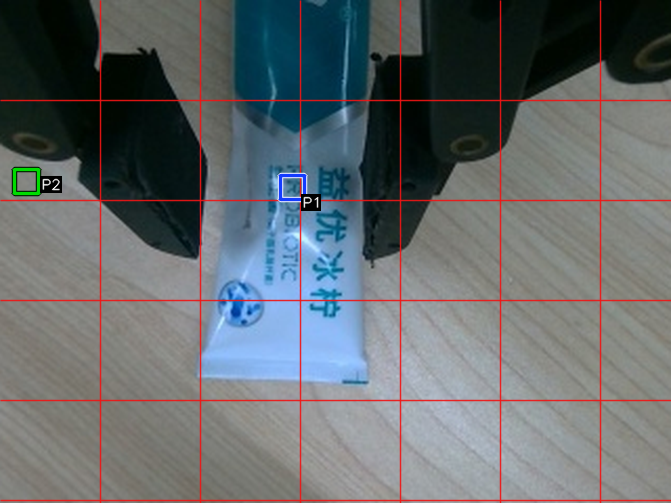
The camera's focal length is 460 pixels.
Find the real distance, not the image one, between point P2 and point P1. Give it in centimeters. ~8.2 centimeters
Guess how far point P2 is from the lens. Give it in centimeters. ~12.7 centimeters
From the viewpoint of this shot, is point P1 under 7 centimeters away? No
